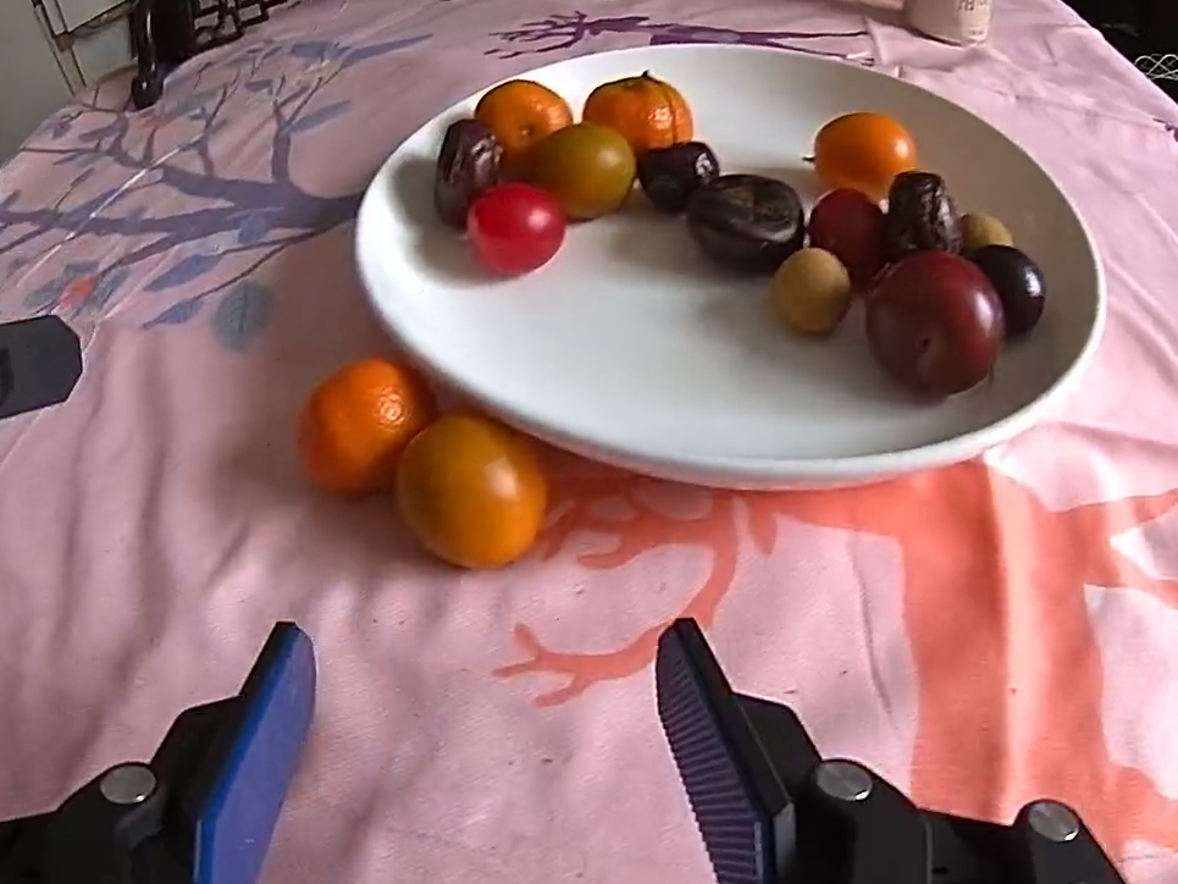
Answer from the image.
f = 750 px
the orange located at x=470, y=479 how wide
Give it in metres. -> roughly 0.036 m
If I'm looking through this camera, how far away is the small round tan-brown fruit located at x=816, y=286, in metres? -> roughly 0.202 m
depth from camera for the orange located at x=470, y=479
Give it in metres. -> roughly 0.169 m
camera to the white plate distance pls
Give it in metres. -> roughly 0.222 m
